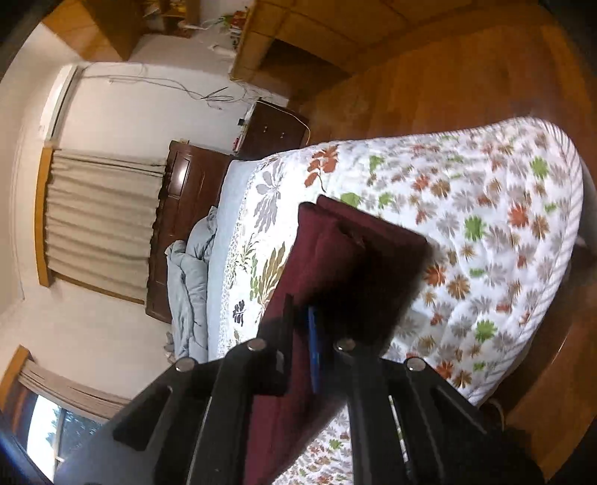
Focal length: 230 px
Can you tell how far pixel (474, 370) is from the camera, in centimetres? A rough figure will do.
8cm

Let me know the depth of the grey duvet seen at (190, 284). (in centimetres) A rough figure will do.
142cm

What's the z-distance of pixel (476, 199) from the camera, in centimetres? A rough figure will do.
10cm

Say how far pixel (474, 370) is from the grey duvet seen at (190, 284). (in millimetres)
1584mm

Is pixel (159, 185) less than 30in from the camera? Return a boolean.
False

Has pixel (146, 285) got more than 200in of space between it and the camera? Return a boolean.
False

